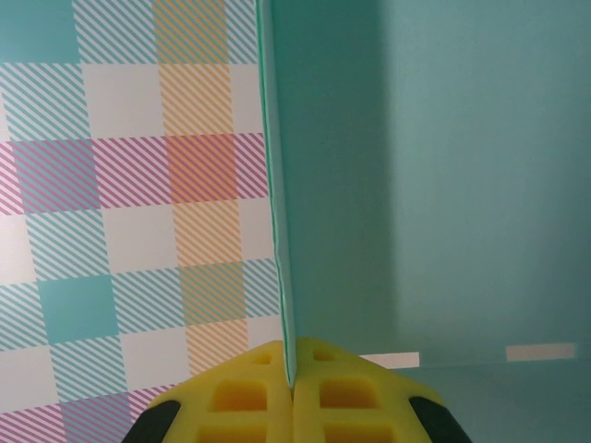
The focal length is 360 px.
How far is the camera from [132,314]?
1.614 ft

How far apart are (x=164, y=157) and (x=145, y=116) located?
5.4 cm

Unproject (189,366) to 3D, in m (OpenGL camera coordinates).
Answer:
(-0.146, -0.209, -0.523)

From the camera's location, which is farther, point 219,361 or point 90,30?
point 219,361

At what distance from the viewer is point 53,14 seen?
0.413m

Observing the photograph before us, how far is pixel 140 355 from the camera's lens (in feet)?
1.656

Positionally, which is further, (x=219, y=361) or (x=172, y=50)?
(x=219, y=361)

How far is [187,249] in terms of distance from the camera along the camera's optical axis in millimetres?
493

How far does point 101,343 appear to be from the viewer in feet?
1.608

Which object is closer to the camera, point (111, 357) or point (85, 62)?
point (85, 62)

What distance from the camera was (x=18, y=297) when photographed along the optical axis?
0.457 m

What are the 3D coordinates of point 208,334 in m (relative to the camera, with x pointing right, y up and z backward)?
(-0.118, -0.161, -0.520)

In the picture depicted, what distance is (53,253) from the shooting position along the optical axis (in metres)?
0.457

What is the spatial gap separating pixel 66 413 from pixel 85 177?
32.9 centimetres

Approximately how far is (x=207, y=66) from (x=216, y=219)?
19.6 centimetres

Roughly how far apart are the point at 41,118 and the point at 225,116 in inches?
8.59

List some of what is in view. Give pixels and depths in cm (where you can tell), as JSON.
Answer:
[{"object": "plaid wall", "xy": [120, 185], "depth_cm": 46.0}, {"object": "upright teal panel", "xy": [443, 185]}]

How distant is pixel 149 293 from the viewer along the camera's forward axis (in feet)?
1.614
